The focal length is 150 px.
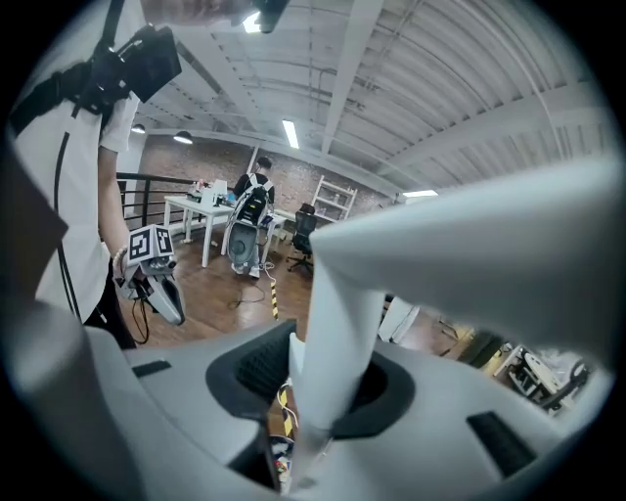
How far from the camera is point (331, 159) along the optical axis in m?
3.690

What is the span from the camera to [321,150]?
365.5cm

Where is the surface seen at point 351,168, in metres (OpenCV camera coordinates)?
(1.140, -2.366, 3.939)

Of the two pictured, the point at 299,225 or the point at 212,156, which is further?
the point at 212,156

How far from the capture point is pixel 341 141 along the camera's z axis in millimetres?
2488

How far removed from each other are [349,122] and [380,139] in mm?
727

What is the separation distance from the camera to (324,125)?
2.662m

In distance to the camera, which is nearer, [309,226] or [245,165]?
[309,226]

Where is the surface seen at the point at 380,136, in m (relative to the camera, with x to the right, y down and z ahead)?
(1.342, -2.256, 2.372)

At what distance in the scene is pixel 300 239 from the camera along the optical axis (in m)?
2.722

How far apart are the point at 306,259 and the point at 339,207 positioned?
1.873m

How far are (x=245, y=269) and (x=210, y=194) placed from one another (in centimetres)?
119.2

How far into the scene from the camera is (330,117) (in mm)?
1940

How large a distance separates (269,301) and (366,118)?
3307 mm

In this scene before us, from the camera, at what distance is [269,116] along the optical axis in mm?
2734

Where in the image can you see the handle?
[334,332]

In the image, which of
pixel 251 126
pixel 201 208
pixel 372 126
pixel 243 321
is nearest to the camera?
pixel 243 321

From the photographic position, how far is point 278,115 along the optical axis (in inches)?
103.77
